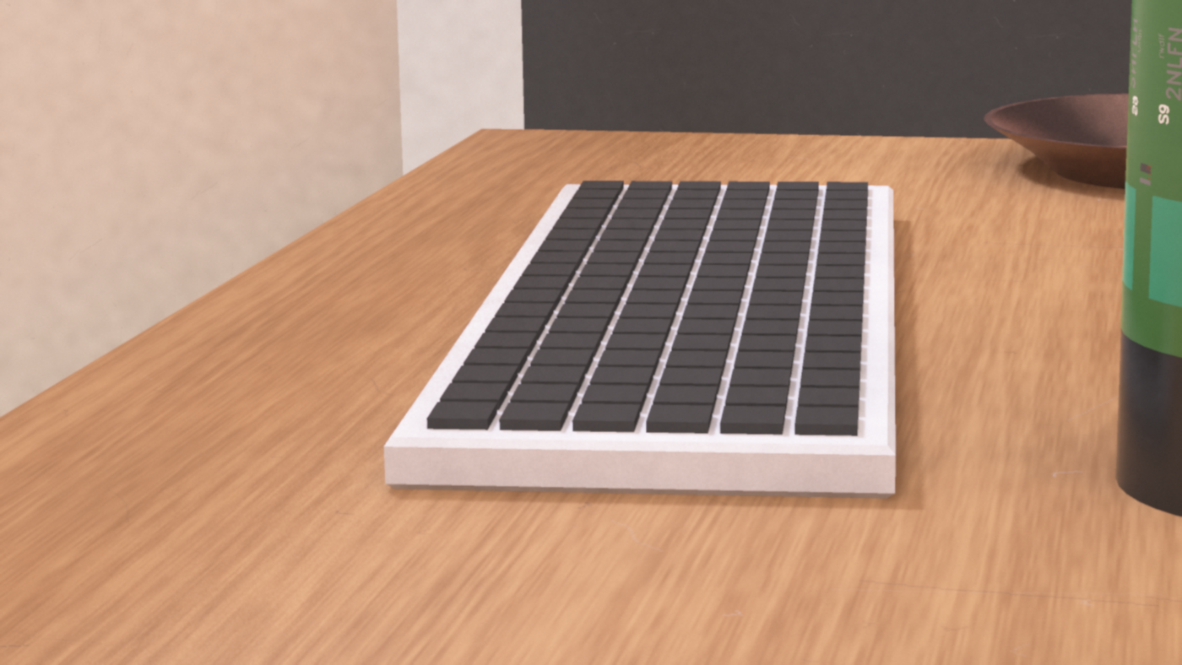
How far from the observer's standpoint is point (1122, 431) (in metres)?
0.62

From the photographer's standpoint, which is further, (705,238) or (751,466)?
(705,238)

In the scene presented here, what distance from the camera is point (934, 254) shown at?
2.956 ft

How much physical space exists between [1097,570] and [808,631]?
0.256 ft

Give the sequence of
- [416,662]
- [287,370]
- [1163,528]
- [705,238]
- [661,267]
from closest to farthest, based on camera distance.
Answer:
[416,662] → [1163,528] → [287,370] → [661,267] → [705,238]

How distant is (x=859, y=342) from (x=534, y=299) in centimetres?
11.3

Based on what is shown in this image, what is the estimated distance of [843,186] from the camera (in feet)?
3.10

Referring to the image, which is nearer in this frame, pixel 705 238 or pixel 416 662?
pixel 416 662

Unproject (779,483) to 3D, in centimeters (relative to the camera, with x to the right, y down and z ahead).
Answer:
(4.8, 3.8, 62.1)

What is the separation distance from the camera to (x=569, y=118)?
1320 mm

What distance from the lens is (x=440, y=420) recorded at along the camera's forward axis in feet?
2.09

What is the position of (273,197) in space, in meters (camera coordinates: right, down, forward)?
(-0.135, -0.058, 1.048)

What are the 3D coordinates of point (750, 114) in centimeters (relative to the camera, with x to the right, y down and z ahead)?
(8.4, -11.5, 129.7)

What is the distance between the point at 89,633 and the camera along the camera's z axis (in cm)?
53.8

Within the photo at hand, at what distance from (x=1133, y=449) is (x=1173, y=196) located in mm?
67

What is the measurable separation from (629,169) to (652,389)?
1.378 feet

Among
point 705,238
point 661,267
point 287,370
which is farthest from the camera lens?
point 705,238

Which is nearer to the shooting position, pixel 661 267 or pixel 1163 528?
pixel 1163 528

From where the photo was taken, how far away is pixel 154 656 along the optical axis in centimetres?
52.4

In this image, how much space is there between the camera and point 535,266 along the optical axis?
0.81 meters

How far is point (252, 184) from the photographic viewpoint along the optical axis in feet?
3.36

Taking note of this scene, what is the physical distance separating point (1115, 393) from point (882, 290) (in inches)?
3.84

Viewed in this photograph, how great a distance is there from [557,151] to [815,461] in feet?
1.74
